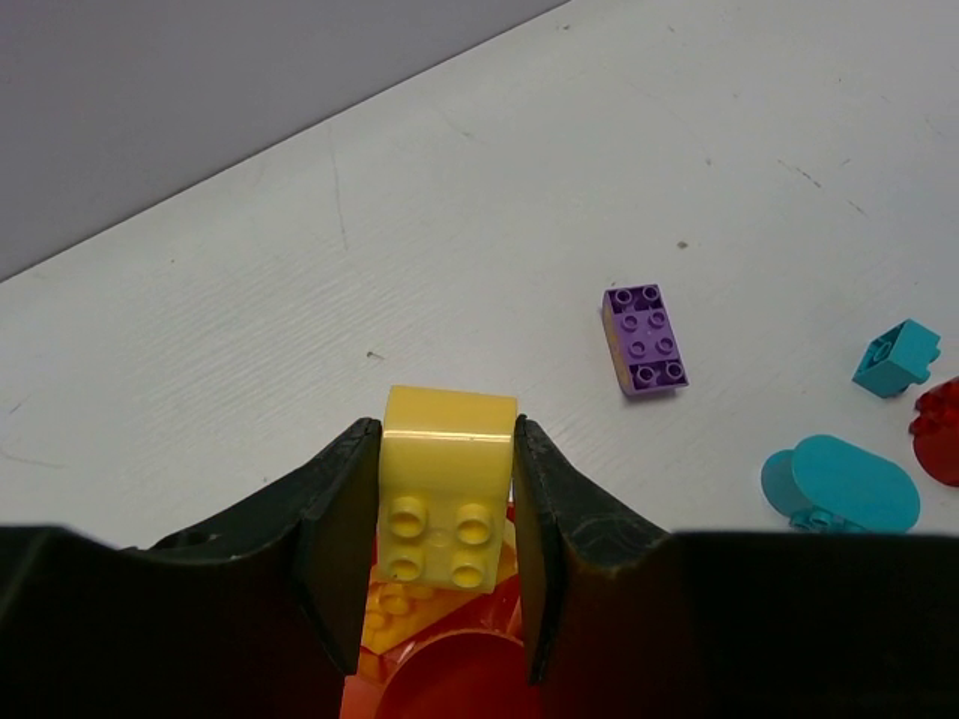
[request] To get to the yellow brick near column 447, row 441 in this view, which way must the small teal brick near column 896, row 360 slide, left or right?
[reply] left
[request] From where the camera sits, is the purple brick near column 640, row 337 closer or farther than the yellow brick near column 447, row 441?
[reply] farther
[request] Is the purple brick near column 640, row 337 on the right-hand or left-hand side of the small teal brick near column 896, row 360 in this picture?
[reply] left
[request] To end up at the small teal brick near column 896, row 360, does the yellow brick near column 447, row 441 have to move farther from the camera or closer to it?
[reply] farther
